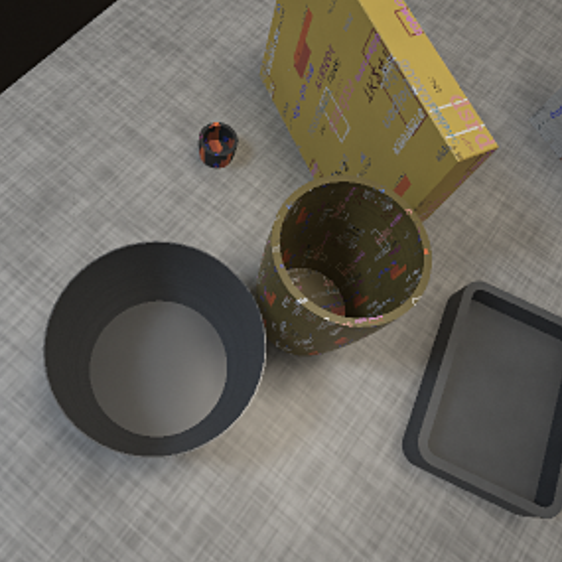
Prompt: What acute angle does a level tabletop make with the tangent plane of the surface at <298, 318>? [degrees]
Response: 89

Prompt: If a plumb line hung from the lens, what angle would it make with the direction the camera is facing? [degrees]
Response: 23

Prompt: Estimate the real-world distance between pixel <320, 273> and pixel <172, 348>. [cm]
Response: 13.3

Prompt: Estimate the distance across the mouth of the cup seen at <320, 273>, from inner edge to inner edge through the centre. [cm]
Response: 8.6

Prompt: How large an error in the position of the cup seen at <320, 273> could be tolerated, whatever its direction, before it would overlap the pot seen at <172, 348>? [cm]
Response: 0.7

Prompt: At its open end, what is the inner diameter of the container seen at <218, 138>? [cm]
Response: 2.6

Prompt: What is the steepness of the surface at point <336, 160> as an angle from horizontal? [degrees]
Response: 90

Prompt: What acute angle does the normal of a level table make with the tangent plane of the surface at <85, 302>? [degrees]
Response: 11

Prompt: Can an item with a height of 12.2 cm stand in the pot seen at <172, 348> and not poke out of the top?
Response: Nope

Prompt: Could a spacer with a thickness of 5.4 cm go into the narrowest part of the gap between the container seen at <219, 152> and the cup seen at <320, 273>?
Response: Yep

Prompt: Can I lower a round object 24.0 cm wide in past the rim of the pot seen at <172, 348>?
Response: Nope

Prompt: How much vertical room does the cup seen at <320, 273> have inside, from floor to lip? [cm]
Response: 12.1

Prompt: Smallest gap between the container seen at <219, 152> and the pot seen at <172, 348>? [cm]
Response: 11.3

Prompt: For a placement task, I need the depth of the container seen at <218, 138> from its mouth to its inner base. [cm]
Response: 1.9

